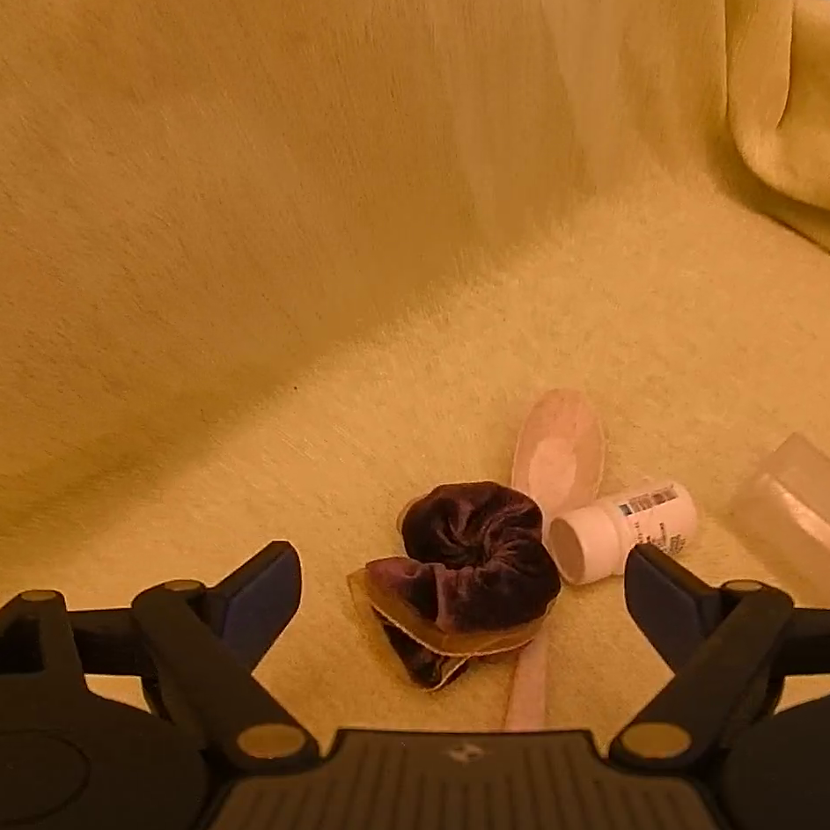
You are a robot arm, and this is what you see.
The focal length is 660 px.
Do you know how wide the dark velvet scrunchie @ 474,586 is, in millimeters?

roughly 52 millimeters

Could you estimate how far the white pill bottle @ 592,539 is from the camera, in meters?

roughly 0.200 meters

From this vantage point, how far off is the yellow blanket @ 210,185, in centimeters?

roughly 18.3 centimeters

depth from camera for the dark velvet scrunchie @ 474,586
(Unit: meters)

roughly 0.172 meters

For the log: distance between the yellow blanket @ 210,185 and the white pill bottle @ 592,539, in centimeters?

roughly 16.0 centimeters

